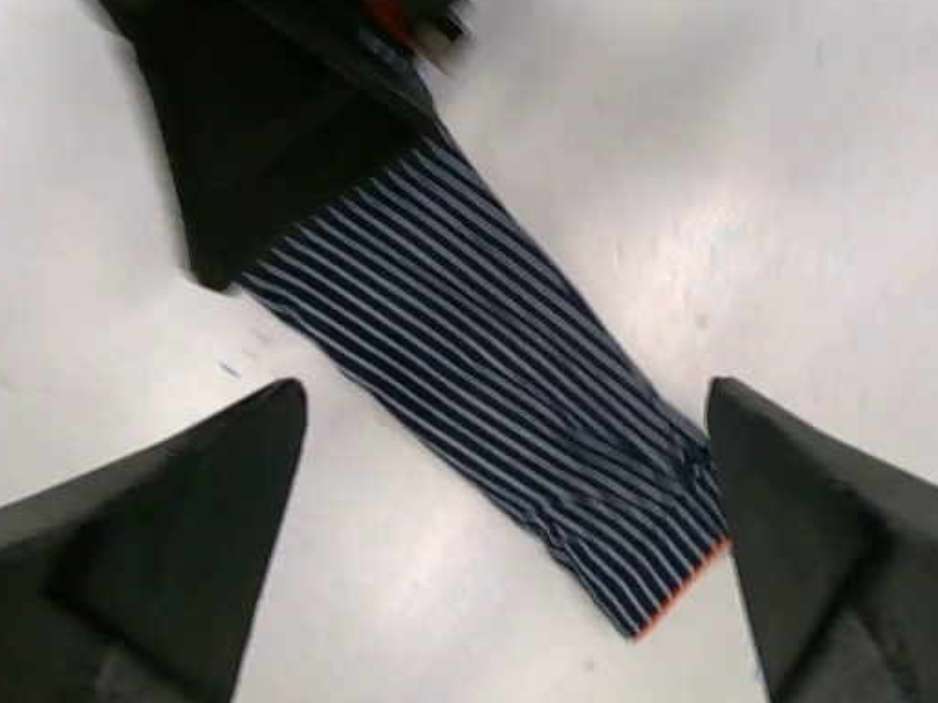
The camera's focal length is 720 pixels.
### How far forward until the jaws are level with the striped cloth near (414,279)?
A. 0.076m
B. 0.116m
B

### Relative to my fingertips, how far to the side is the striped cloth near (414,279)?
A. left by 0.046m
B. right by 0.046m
A

